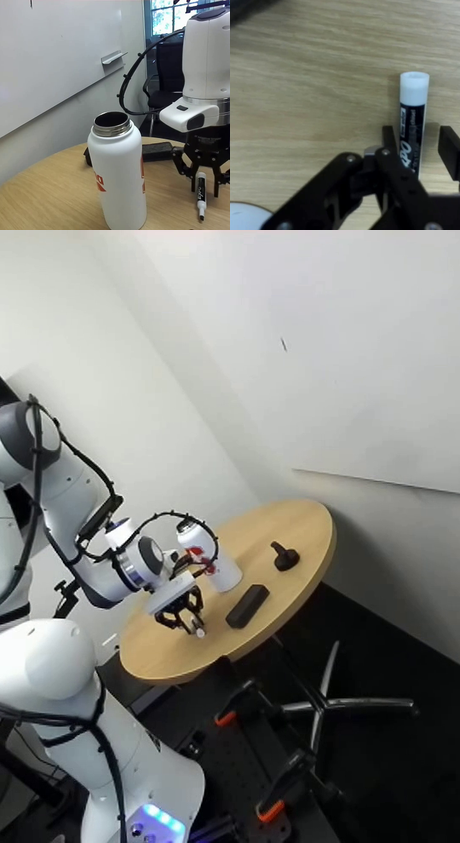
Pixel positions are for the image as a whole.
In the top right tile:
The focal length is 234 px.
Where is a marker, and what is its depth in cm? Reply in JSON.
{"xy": [412, 124], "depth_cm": 15.5}
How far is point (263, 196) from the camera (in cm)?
19.2
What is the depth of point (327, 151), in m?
0.178
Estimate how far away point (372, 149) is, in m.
0.140
